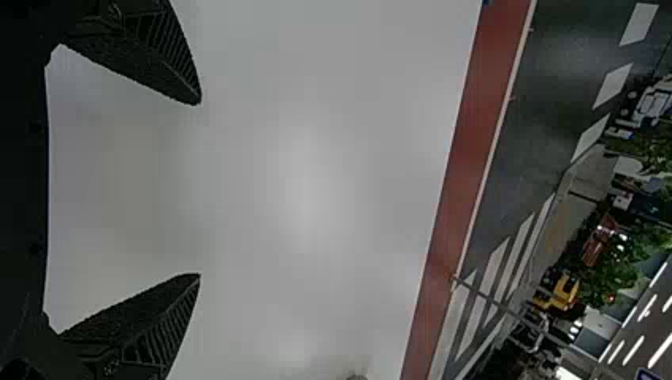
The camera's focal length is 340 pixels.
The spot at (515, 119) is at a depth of 307.0 centimeters.
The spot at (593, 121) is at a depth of 577.9 centimeters.
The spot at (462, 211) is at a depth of 297.6 centimeters.
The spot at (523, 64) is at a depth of 271.4 centimeters.
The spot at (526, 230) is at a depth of 516.1 centimeters.
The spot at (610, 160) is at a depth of 780.6 centimeters.
